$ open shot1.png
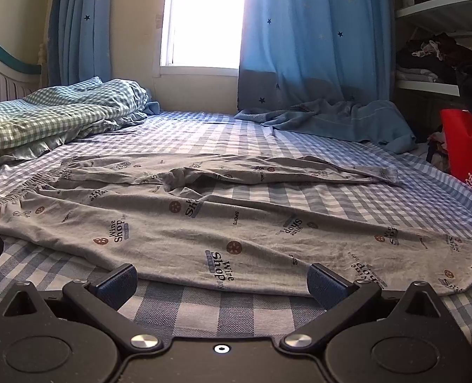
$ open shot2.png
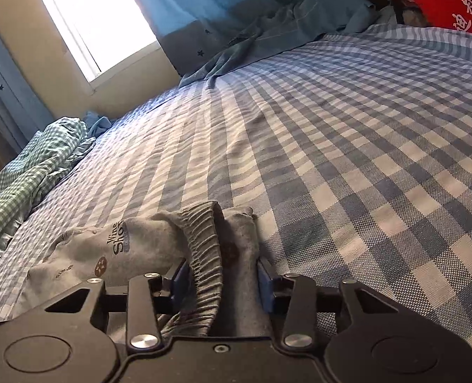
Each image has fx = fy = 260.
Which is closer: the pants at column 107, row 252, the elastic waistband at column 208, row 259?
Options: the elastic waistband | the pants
the elastic waistband
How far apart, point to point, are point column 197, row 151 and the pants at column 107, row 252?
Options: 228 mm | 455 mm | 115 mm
228 mm
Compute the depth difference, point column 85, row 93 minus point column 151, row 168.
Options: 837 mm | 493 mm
837 mm
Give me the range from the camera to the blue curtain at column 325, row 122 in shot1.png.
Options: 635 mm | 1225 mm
1225 mm
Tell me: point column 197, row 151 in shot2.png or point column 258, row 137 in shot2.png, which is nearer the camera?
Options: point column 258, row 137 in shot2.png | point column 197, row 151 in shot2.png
point column 258, row 137 in shot2.png
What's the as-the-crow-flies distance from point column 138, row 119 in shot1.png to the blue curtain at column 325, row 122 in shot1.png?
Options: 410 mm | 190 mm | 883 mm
883 mm
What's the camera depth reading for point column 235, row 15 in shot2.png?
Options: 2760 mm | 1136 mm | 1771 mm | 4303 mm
1136 mm
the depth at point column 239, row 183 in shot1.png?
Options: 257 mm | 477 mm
477 mm
